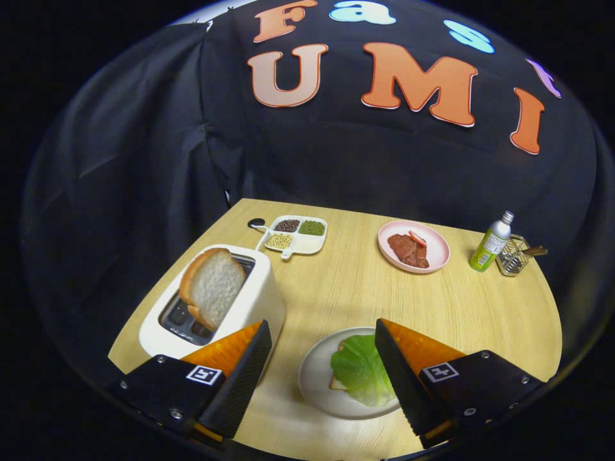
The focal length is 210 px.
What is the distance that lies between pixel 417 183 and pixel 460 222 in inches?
9.99

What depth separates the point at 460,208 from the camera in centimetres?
62.6

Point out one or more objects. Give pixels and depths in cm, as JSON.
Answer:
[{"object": "toaster", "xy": [256, 300], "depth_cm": 22.6}, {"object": "leafy greens", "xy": [360, 370], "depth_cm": 23.9}, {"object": "white plate", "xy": [312, 378], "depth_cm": 24.4}]

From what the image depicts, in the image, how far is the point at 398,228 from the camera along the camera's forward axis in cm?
58.7

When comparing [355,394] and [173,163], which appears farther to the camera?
[173,163]

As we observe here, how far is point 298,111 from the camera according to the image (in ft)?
2.17

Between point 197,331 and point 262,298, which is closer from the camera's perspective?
point 197,331

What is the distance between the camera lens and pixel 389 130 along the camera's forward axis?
57.9 centimetres

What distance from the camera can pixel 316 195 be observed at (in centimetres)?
87.3

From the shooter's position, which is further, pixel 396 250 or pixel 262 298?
pixel 396 250

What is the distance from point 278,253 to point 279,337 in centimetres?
25.1

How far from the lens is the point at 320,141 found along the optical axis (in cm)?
71.1

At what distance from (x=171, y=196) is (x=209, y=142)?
1.064 feet

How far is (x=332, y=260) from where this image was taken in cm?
50.5

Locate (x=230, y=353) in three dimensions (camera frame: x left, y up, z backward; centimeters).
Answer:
(4.4, -7.7, -9.2)

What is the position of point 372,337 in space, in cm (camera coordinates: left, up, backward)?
(-10.6, -20.6, -29.6)

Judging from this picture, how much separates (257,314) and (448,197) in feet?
2.42

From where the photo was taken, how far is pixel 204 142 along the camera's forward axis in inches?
31.23
